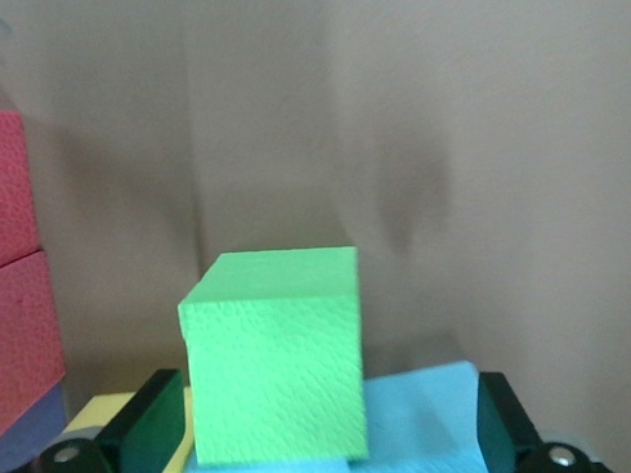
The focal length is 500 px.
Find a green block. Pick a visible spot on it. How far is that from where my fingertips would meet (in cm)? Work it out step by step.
Where the fingertips would meet: pixel (330, 400), depth ≈ 16.4 cm
Green block: pixel (271, 318), depth ≈ 15.8 cm
Ahead = object depth - fingertip depth = 15.8 - 16.4 = -0.6 cm
Right of the fingertips ≈ -1.9 cm
Down from the fingertips ≈ -2.8 cm
Total distance = √(ahead² + right² + down²) = √((-0.6)² + (-1.9)² + (-2.8)²) = 3.4 cm
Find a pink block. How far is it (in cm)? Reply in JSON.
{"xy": [4, 355], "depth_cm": 19.1}
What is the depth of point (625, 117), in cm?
21.6
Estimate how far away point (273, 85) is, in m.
0.208
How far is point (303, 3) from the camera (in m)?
0.203
